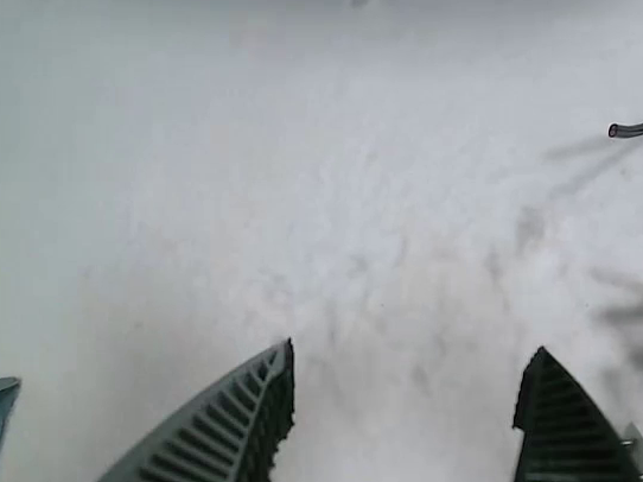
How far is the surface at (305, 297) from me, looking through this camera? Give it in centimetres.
21.1 cm
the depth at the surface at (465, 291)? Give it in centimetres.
20.3 cm
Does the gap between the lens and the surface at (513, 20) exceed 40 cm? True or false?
false
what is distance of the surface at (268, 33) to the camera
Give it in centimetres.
28.0 cm
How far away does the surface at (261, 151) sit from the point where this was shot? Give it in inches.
9.7 in
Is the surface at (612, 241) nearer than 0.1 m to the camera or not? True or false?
false
